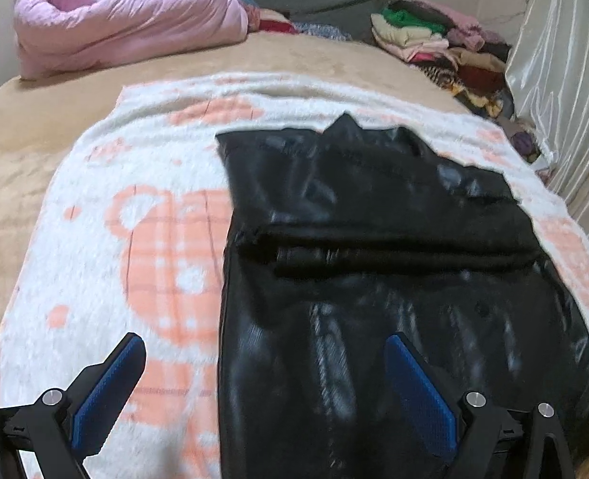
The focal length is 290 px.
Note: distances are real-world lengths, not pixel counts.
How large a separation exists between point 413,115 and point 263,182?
513 millimetres

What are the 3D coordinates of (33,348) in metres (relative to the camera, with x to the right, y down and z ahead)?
(-0.180, 0.074, 0.131)

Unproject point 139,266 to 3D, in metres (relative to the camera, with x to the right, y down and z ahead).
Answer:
(-0.121, 0.020, 0.205)

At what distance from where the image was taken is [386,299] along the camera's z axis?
21.3 centimetres

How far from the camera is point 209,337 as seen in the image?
17.6 cm

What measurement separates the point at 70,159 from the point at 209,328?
12.01 inches

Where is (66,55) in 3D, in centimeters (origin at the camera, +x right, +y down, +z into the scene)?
(-67.1, -59.0, 55.1)

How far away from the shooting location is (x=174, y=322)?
0.176m

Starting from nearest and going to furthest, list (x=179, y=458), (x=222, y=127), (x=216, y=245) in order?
(x=179, y=458) < (x=216, y=245) < (x=222, y=127)

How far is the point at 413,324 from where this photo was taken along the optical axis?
199 millimetres

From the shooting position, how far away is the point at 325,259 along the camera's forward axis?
0.226m

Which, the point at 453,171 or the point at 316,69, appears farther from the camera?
the point at 316,69

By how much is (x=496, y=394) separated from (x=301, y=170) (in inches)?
10.26

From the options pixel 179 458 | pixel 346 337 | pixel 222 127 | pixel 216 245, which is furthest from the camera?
pixel 222 127

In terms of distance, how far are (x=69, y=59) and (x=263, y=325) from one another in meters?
0.991

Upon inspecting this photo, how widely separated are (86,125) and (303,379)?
0.485 metres

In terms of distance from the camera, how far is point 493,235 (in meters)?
0.284

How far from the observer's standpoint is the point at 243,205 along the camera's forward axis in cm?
23.3

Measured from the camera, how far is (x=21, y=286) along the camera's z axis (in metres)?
0.162

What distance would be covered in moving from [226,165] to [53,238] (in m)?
0.187

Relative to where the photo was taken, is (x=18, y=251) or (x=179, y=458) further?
(x=18, y=251)

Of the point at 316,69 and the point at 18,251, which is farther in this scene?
the point at 316,69

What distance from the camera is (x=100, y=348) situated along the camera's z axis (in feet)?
0.484
